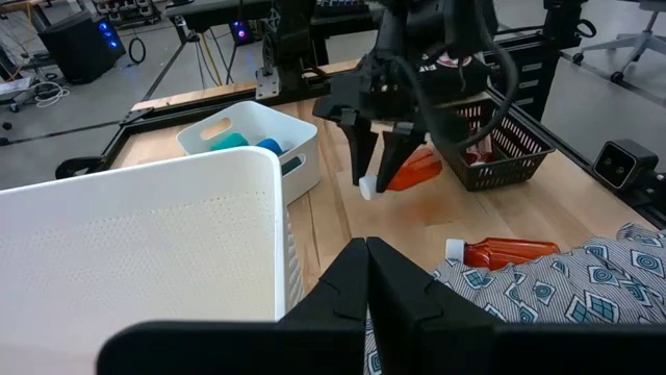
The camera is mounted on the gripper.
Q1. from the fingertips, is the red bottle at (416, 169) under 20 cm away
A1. no

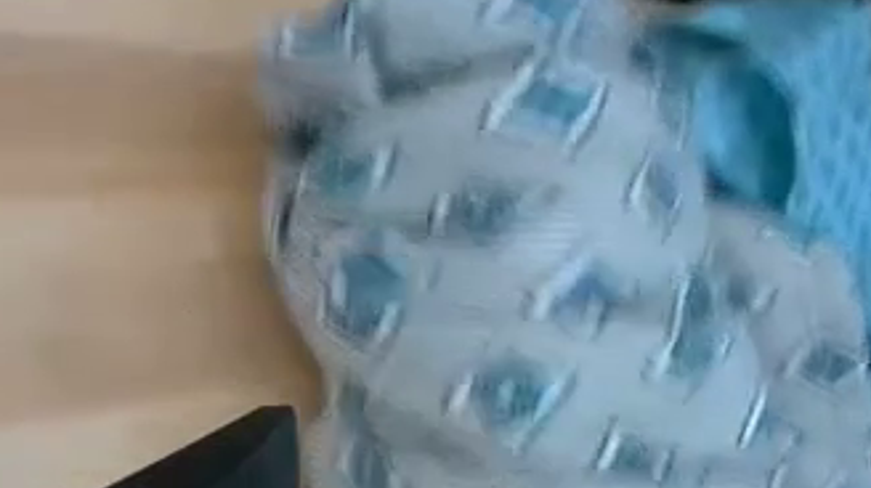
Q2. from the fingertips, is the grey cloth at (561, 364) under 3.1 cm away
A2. no

